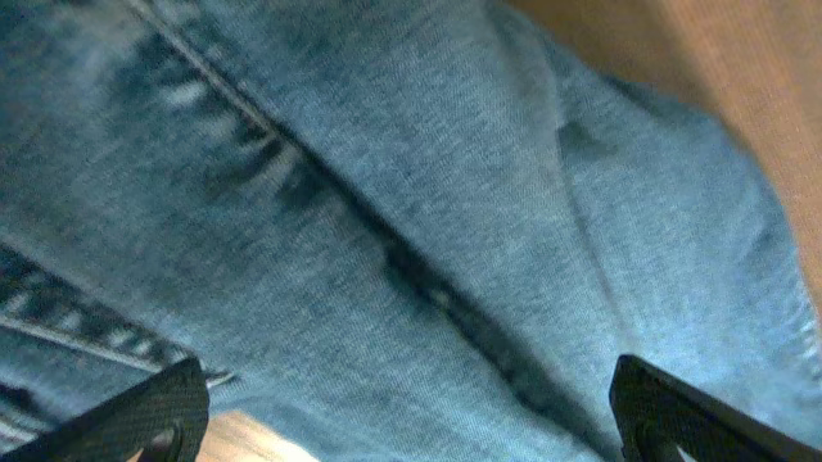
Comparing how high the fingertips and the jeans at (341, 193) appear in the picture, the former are lower.
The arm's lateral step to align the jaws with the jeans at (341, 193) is 27 mm to the left.
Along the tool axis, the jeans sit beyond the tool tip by 81 mm.
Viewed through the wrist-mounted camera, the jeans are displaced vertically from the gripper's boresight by 15 mm up.
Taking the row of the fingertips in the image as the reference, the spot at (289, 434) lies below it.
